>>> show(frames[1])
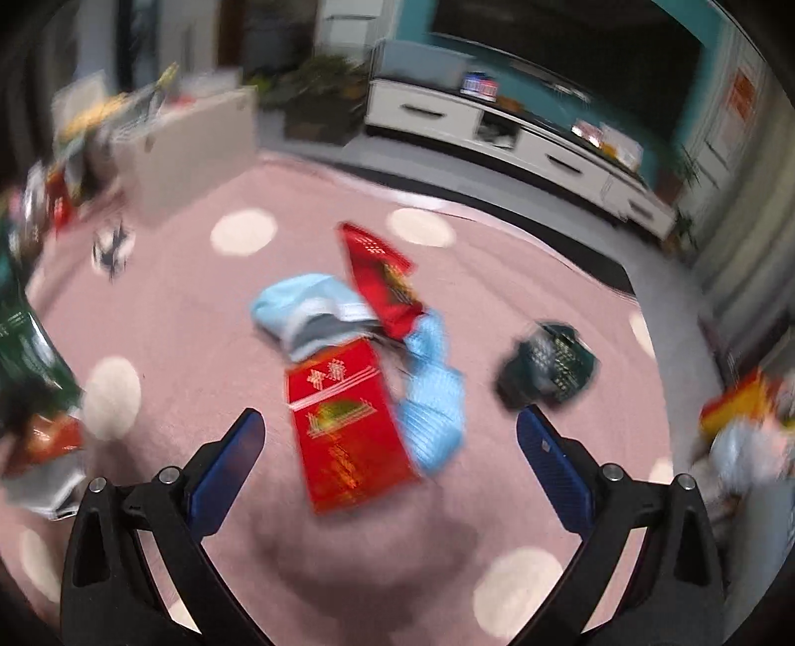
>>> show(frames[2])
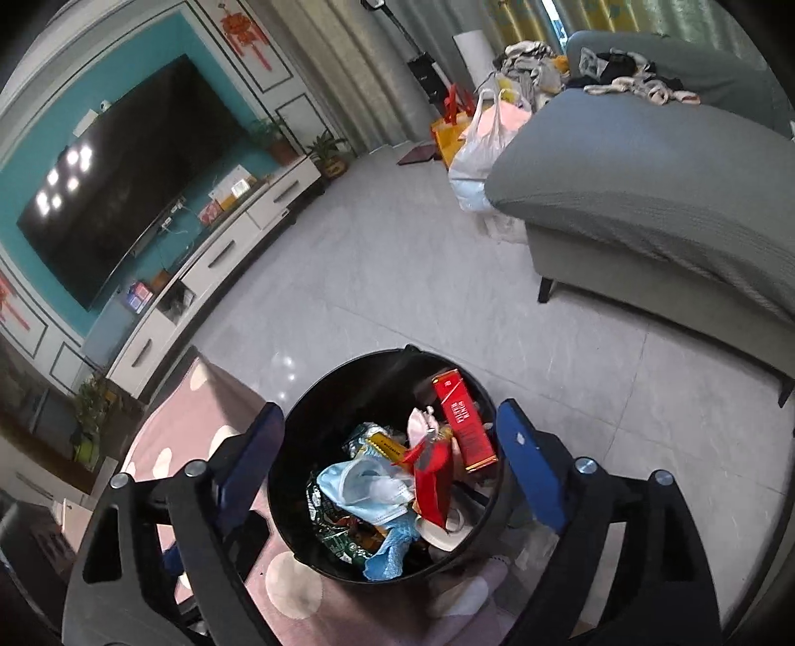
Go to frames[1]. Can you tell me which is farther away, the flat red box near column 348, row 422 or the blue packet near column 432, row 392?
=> the blue packet
